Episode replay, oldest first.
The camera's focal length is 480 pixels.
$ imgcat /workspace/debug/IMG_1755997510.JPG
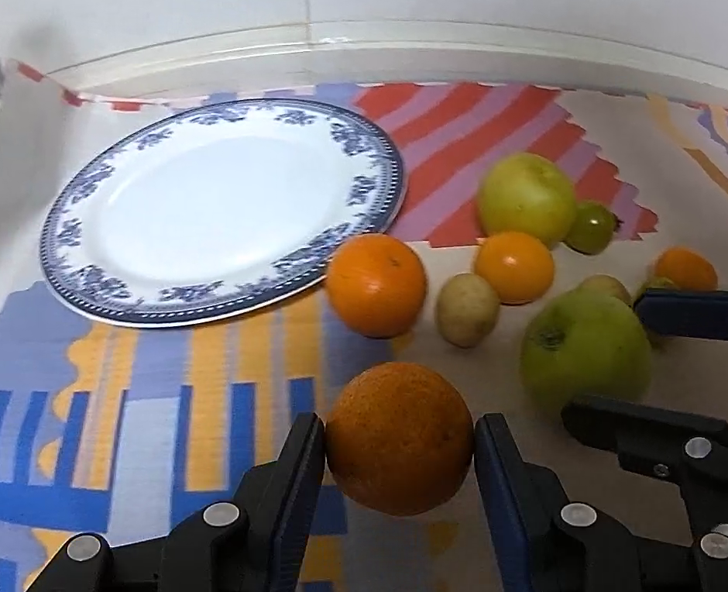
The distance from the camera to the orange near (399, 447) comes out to 0.108 m.
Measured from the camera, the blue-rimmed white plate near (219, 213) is 0.259 m away.
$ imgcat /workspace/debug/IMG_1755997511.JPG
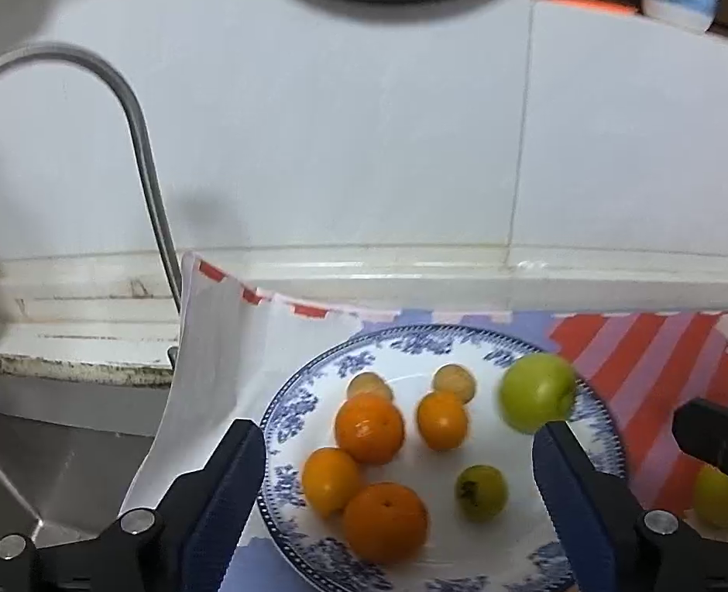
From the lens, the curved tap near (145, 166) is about 0.231 m away.
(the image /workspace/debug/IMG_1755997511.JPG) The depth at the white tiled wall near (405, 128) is 0.309 m.
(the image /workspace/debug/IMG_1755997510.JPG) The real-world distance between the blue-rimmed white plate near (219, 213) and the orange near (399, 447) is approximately 0.194 m.
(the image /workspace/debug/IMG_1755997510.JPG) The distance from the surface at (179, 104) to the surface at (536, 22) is 0.305 m.
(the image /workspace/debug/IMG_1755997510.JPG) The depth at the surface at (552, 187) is 0.204 m.
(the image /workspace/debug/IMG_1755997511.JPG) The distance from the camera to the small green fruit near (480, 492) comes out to 0.221 m.
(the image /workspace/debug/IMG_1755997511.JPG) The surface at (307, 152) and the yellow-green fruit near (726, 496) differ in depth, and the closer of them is the yellow-green fruit near (726, 496).
